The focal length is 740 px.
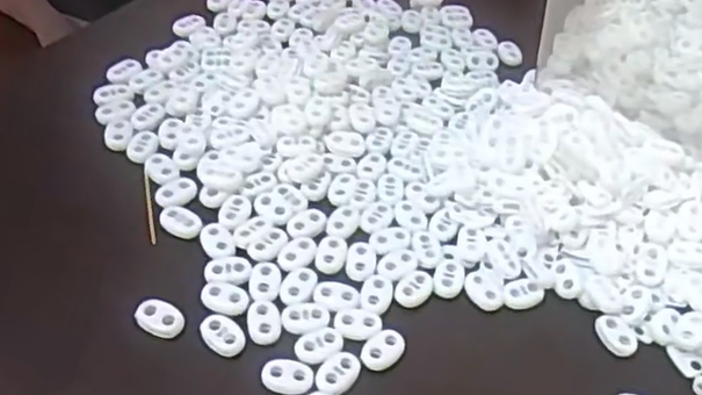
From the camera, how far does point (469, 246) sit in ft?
1.272

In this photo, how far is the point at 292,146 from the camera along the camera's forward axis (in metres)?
0.418

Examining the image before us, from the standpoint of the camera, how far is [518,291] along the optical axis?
371 millimetres

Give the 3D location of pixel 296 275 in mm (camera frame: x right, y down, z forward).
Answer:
(-27, 38, 365)

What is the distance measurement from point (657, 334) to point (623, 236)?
0.053 meters

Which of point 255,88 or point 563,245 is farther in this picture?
point 255,88

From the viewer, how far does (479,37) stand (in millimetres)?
523

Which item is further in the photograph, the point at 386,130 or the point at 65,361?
the point at 65,361

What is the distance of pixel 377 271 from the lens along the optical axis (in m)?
0.372

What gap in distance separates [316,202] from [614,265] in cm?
15.8

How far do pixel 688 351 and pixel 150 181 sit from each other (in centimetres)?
28.4

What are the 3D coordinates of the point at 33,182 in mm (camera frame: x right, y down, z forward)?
(-260, -12, 612)

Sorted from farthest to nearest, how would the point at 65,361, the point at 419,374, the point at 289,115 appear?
the point at 65,361 > the point at 289,115 > the point at 419,374

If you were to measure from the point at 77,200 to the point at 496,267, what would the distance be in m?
0.412

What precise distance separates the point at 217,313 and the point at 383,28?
25.5cm

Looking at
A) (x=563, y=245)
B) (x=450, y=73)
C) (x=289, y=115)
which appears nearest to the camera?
(x=563, y=245)

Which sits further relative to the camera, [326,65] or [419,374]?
[326,65]

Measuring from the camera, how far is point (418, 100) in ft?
1.533

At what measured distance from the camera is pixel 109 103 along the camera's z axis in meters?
0.436

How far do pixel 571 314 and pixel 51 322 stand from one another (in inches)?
18.38

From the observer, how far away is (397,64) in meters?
0.489

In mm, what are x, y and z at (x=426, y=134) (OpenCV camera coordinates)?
(45, -37, 442)

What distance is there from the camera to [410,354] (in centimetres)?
34.3
